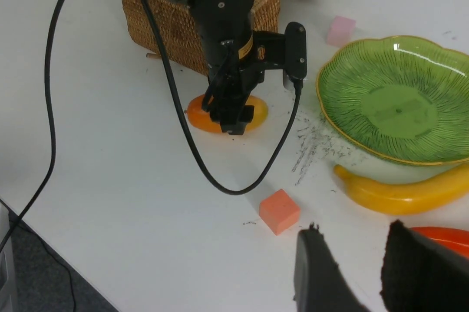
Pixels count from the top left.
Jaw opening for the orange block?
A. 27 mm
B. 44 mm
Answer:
B
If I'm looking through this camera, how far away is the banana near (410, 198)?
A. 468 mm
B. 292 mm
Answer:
A
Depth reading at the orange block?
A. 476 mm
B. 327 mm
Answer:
A
